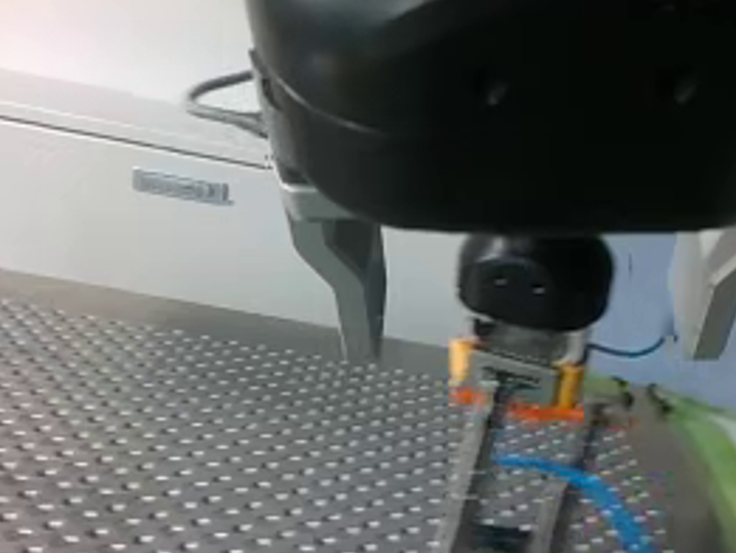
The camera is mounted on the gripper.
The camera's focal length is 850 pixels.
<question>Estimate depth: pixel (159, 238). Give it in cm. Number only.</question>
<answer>115</answer>
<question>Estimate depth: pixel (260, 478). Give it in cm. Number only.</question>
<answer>46</answer>
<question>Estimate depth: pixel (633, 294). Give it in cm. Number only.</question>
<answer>84</answer>
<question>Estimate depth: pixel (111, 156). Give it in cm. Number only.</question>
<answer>113</answer>
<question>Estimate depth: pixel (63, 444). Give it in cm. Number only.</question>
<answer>47</answer>
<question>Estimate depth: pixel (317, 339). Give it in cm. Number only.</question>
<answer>66</answer>
